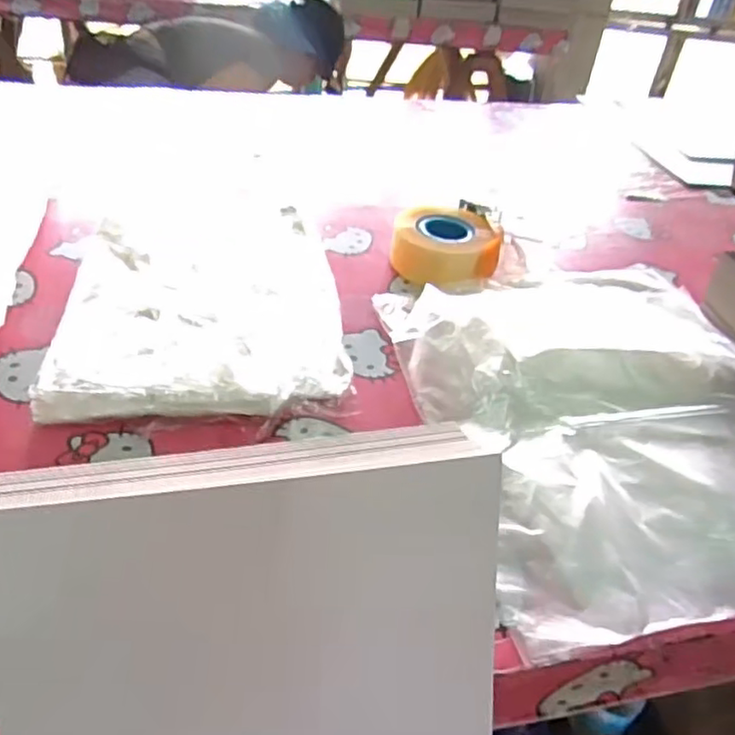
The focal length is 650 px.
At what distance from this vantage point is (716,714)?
1.043 metres

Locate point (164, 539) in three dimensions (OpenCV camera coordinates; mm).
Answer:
(-101, 86, 325)

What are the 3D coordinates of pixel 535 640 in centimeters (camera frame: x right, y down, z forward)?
(11.4, 18.6, 44.2)

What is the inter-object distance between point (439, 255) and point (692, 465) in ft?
1.193

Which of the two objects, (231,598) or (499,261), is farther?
(499,261)

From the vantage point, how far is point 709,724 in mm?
1046

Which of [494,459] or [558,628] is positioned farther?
[558,628]

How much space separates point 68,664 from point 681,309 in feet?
2.481

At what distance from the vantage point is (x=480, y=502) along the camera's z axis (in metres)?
0.340

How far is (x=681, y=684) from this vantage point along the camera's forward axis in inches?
19.41

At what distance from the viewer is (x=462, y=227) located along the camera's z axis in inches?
31.42

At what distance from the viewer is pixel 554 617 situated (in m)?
0.458

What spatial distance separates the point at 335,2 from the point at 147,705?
7.181ft

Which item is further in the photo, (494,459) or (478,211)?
(478,211)

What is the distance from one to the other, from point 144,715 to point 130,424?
0.272 m

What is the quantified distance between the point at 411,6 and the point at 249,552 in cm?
214.4

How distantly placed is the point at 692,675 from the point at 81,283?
653mm

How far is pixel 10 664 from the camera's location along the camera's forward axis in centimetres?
30.5

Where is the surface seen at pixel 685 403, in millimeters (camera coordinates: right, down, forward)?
(319, 36, 655)

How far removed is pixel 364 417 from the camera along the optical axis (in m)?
0.593

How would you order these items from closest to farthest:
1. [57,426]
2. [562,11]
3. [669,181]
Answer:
[57,426], [669,181], [562,11]

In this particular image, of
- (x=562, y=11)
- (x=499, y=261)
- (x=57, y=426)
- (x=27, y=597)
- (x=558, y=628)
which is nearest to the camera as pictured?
(x=27, y=597)

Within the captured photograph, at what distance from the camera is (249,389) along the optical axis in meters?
0.559
